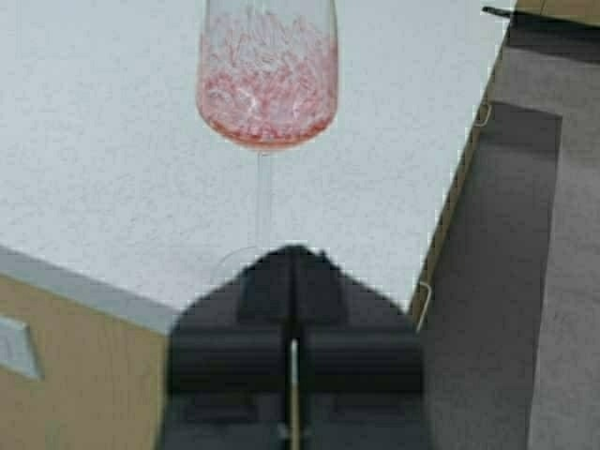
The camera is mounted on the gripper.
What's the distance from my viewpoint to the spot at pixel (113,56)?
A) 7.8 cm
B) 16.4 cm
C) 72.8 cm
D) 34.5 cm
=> C)
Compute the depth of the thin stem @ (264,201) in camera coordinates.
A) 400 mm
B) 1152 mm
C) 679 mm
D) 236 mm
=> A)
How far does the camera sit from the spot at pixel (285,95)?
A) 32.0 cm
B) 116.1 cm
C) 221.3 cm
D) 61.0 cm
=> A)
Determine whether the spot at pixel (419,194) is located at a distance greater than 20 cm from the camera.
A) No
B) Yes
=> B)
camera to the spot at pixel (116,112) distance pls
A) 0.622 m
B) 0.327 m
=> A)
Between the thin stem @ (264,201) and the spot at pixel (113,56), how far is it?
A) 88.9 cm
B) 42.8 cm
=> B)
